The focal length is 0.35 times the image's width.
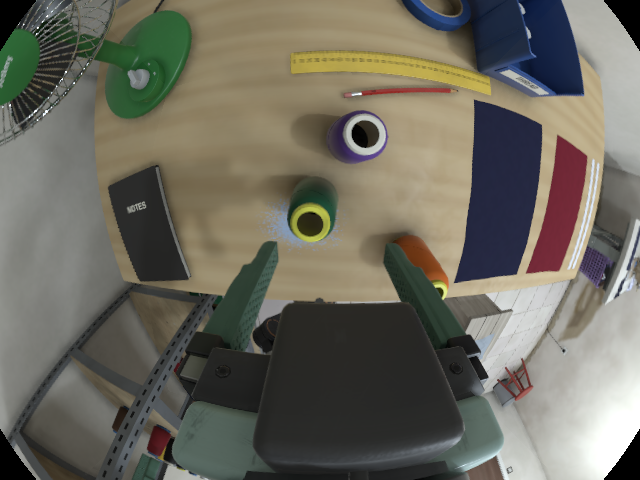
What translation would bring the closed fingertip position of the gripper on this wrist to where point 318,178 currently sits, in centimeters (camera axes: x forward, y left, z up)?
(10.5, 1.1, 8.6)

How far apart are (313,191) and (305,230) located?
42 millimetres

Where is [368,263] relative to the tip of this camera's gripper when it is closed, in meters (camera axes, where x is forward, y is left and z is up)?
(0.178, -0.068, -0.028)

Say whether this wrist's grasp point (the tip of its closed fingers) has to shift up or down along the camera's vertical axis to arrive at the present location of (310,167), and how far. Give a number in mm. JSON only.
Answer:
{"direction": "up", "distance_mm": 107}

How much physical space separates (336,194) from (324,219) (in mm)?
89

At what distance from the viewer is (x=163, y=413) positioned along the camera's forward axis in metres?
0.371

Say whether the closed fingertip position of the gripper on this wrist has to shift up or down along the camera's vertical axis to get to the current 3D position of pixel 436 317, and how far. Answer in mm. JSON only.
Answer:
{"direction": "down", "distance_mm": 25}

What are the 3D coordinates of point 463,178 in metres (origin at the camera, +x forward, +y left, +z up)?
(0.288, -0.222, 0.095)

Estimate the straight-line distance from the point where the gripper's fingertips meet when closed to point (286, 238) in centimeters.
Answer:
17.5

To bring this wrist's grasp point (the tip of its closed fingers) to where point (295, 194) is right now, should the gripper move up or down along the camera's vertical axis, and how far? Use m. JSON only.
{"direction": "up", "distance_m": 0.058}

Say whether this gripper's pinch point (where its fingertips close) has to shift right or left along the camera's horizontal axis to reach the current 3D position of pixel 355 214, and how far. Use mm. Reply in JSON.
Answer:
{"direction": "right", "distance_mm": 42}

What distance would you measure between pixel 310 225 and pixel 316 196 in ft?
0.193

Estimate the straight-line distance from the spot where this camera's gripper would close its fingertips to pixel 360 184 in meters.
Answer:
0.164

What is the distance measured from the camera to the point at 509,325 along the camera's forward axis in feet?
4.847

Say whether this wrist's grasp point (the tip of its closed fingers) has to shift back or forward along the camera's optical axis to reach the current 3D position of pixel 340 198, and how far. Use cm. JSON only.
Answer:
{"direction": "forward", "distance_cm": 13.9}

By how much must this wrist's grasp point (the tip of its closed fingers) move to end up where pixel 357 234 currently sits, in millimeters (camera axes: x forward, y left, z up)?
(160, -47, 18)

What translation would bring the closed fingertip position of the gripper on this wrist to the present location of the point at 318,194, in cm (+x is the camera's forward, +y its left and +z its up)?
(4.2, 1.0, 5.3)

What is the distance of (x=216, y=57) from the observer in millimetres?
225

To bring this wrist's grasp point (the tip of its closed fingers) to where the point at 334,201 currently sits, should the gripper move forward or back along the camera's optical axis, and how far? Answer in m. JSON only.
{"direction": "forward", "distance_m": 0.066}

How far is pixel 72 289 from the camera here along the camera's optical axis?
1.381ft
